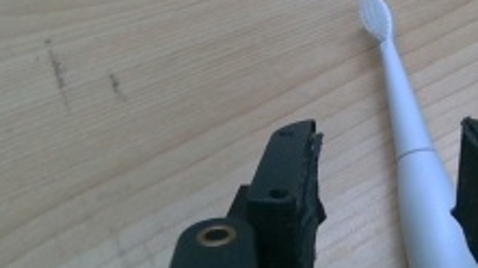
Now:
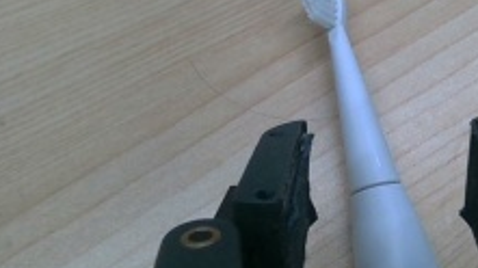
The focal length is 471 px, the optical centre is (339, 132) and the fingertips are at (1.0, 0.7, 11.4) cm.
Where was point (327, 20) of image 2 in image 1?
[381, 34]
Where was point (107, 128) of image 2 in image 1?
[205, 107]
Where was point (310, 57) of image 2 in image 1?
[363, 64]
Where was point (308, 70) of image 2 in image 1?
[361, 74]
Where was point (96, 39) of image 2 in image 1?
[198, 43]
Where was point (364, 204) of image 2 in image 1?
[408, 168]
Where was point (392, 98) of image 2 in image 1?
[427, 97]
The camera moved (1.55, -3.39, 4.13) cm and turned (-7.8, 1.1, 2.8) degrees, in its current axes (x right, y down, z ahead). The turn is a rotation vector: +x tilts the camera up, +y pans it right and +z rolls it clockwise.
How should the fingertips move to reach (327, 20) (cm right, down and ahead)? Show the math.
In image 1: (381, 34)
Lens distortion: small
With the camera's turn undone = (381, 34) rotated by (7.8, -1.1, -2.8) degrees = (367, -37)
Disparity in y = -37 - 20 = -57 px
Pixels from centre = -37 - 132 = -169 px
Depth = (focal length × move down - pixels from centre × move ahead) / disparity = (471 × (-3.39) - (-169) × 4.13) / (-57) = (-1596.69 - (-697.97)) / (-57) = -898.72 / (-57) = 15.8 cm
Right of the camera = (x - centre x) × depth / focal length = (327 - 339) × 15.8 / 471 = -0.4 cm
Down from the camera = (y - centre y) × depth / focal length = (20 - 132) × 15.8 / 471 = -3.8 cm
From the fingertips = (right, down, depth) - fingertips = (-0.4, -3.8, 15.8) - (1.0, 0.7, 11.4) = (-1.4, -4.5, 4.4) cm
Between the fingers? no
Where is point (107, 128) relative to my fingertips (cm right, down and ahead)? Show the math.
In image 1: (205, 107)
Lens distortion: small
With the camera's turn undone = (205, 107) rotated by (7.8, -1.1, -2.8) degrees = (190, 49)
Disparity in x = 190 - 107 = 83 px
Pixels from centre = 190 - 339 = -149 px
Depth = (focal length × move right - pixels from centre × move ahead) / disparity = (471 × 1.55 - (-149) × 4.13) / 83 = (730.05 - (-615.37)) / 83 = 1345.42 / 83 = 16.2 cm
Right of the camera = (x - centre x) × depth / focal length = (107 - 339) × 16.2 / 471 = -8.0 cm
Down from the camera = (y - centre y) × depth / focal length = (128 - 132) × 16.2 / 471 = -0.1 cm
From the fingertips = (right, down, depth) - fingertips = (-8.0, -0.1, 16.2) - (1.0, 0.7, 11.4) = (-9.0, -0.8, 4.8) cm
Between the fingers? no
